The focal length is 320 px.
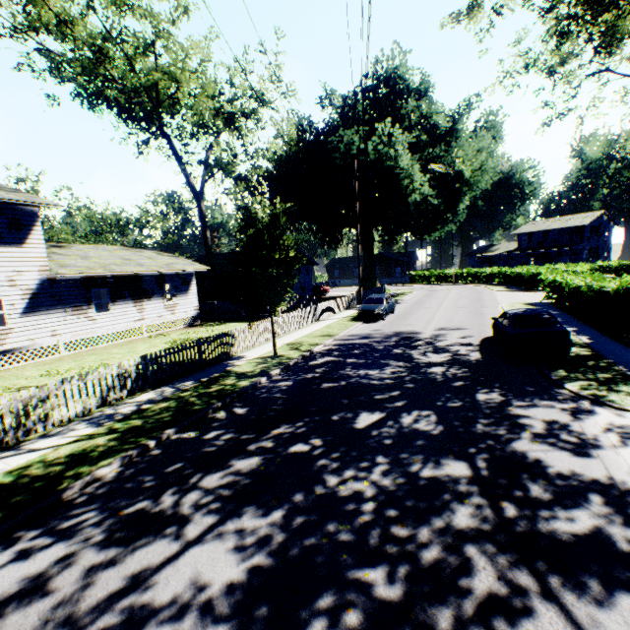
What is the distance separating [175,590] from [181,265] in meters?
23.5

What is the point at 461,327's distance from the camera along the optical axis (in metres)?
18.2

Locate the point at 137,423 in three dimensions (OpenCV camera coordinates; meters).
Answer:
(-4.74, 2.90, 8.40)

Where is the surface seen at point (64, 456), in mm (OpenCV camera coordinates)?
(-5595, 3155, 7035)

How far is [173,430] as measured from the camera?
25.9ft

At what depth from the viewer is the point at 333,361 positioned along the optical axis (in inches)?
519

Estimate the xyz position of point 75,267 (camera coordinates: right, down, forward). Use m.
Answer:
(-13.64, -2.72, 17.92)

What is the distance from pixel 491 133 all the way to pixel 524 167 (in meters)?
10.8

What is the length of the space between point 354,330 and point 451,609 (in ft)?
53.2

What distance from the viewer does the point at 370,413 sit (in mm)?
8250

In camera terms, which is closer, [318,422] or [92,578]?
[92,578]

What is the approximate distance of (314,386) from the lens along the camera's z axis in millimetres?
10523

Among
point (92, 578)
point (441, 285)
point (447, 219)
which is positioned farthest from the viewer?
point (441, 285)

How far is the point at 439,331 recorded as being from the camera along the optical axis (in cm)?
1753

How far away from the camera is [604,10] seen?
13.8 m

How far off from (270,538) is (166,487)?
2.49 meters

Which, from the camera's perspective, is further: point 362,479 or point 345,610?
point 362,479

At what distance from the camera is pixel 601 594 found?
11.6 feet

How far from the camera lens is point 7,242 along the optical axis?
15500 mm

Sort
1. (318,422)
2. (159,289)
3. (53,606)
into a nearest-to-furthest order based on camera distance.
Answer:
(53,606) < (318,422) < (159,289)

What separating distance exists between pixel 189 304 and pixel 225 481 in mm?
21724

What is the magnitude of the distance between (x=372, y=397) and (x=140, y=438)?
20.3ft

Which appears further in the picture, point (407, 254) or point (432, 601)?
point (407, 254)
